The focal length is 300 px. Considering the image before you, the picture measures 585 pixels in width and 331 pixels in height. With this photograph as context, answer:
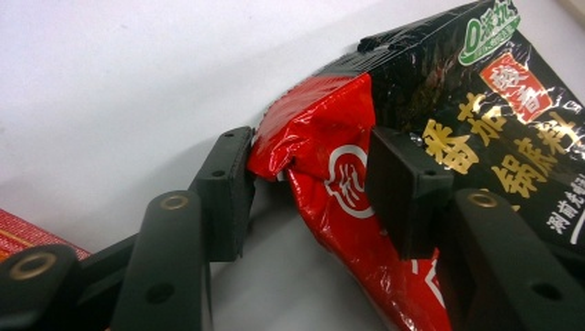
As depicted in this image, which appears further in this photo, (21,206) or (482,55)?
(482,55)

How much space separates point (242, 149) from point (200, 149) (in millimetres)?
32

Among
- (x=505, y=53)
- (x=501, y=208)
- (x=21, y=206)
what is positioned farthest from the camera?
(x=505, y=53)

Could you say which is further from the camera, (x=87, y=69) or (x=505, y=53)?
(x=505, y=53)

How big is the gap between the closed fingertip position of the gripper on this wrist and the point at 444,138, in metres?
0.056

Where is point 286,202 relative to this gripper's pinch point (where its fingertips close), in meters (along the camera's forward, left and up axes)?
(0.003, 0.007, -0.018)

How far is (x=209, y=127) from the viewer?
11.2cm

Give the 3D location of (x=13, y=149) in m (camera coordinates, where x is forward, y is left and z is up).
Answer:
(0.092, 0.086, 0.005)

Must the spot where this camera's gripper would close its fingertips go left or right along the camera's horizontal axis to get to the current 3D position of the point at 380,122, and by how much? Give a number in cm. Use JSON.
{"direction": "right", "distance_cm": 2.4}

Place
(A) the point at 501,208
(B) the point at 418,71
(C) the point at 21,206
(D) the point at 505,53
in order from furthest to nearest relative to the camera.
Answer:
(D) the point at 505,53, (B) the point at 418,71, (C) the point at 21,206, (A) the point at 501,208

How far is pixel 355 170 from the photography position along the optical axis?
0.094m

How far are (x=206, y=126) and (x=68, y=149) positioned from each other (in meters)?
0.044

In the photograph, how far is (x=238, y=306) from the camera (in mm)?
95

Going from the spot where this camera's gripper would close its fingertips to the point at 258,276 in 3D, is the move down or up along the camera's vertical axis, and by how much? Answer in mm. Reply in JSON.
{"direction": "down", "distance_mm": 42}

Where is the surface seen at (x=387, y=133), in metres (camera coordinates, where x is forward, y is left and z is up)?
(0.090, -0.028, 0.010)

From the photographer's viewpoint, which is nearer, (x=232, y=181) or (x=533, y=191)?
(x=232, y=181)

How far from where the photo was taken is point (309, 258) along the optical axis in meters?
0.107

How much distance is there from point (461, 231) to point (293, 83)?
0.090 m

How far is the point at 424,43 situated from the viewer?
113 millimetres

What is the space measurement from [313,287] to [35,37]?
13.1cm

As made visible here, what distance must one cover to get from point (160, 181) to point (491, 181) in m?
0.115

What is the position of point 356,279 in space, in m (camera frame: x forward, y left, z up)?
(0.082, -0.018, -0.031)

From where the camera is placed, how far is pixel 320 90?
96 mm

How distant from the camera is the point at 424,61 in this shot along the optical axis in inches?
4.46

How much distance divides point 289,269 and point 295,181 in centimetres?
3.9

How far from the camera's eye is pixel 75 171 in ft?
0.310

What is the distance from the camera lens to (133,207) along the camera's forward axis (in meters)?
0.096
